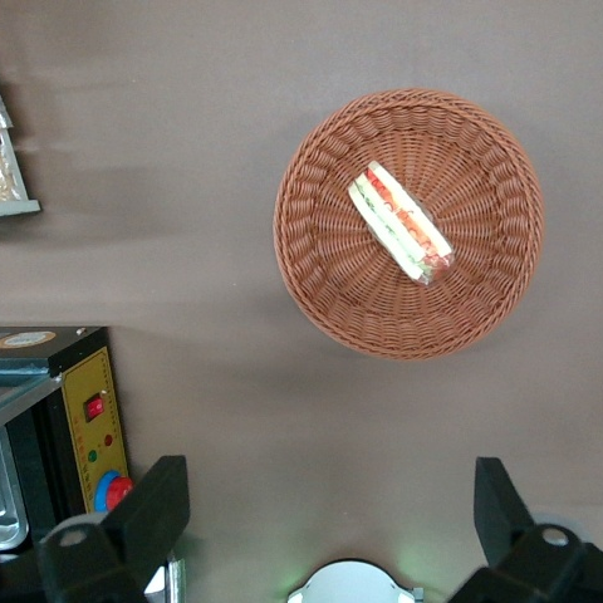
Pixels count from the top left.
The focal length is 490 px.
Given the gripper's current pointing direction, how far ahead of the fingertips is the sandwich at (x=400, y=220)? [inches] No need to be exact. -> 14 in more.
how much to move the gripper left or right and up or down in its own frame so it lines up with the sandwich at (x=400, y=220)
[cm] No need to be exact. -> It's 4 cm to the right and 8 cm up in the gripper's frame.
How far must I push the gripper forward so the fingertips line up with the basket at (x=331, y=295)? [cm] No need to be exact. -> Still 42 cm.
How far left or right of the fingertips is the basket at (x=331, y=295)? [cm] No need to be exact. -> 3 cm to the left, approximately.
